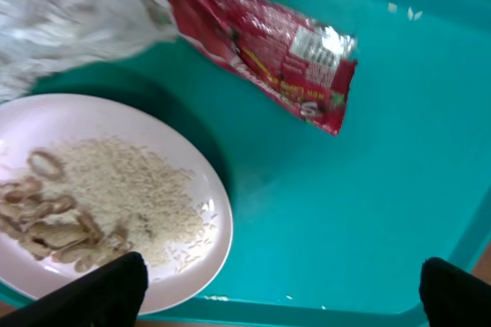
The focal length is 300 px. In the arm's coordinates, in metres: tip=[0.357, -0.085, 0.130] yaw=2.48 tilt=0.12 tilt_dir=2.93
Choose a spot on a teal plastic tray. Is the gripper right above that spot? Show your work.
Teal plastic tray: at (384, 196)
Where the gripper would land: (264, 140)
Gap right in the image: about 0.100 m
Gap up in the image: about -0.053 m
Image right, in the arm's axes = (cos(yaw), sin(yaw)) = (cos(2.48), sin(2.48)) = (-0.789, 0.614)
Image up, in the arm's axes = (-sin(yaw), cos(yaw)) = (-0.614, -0.789)
Move = gap right * image right + gap up * image up = 0.100 * (-0.789, 0.614) + (-0.053) * (-0.614, -0.789) = (-0.046, 0.103) m
Goal = tip + move = (0.357, -0.085) + (-0.046, 0.103) = (0.311, 0.018) m
Length of the move = sqrt((-0.046)^2 + 0.103^2) = 0.113 m
Lined up (within 0.02 m)? 0.113 >= 0.02, so no
